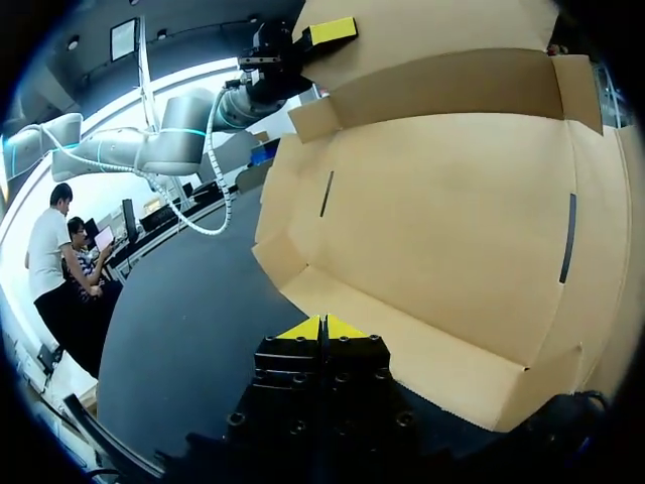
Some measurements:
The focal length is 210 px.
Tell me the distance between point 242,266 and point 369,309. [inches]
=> distance from point 242,266 to point 369,309 is roughly 6.3 in
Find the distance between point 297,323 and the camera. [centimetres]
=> The range from the camera to point 297,323 is 14.1 cm.
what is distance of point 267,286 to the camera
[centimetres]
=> Measured from the camera, point 267,286 is 18.7 cm away.
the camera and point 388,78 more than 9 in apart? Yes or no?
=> No
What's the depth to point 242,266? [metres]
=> The camera is separated from point 242,266 by 0.233 m.
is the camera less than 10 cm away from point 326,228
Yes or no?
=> No
